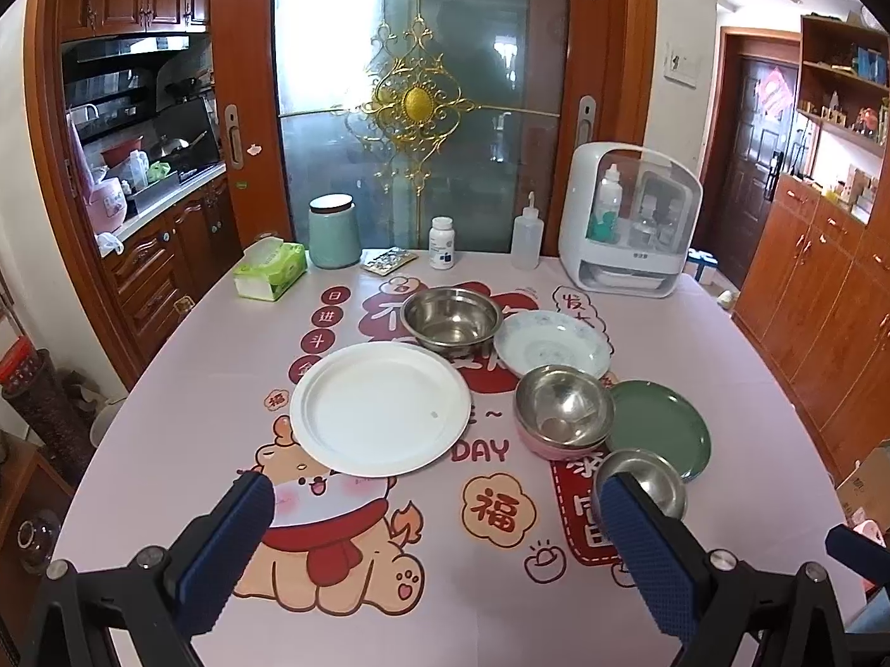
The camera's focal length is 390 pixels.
Comparing the tissue box near (271, 262) with the large white plate near (380, 409), the nearer to the camera is the large white plate.
The real width of the large white plate near (380, 409) is roughly 0.23 m.
